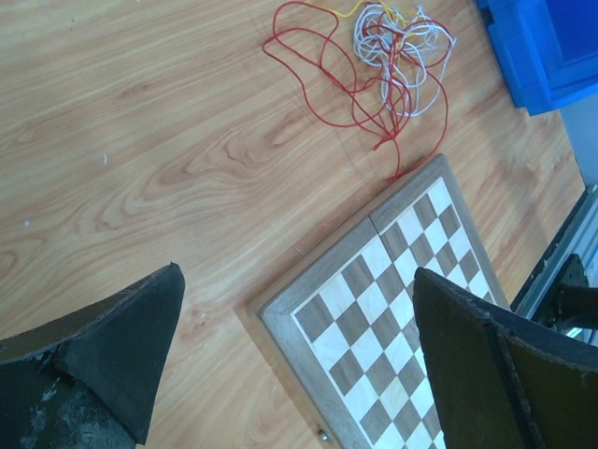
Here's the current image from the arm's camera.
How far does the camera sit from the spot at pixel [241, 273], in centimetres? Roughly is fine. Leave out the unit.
33
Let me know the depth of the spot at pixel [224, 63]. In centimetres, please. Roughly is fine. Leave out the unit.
34
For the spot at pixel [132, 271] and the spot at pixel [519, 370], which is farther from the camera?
spot at pixel [132, 271]
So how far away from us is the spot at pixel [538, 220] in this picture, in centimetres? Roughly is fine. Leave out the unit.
62
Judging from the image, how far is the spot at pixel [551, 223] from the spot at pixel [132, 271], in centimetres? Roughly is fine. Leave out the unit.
64
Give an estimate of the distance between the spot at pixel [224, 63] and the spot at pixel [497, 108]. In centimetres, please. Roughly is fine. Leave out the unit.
42
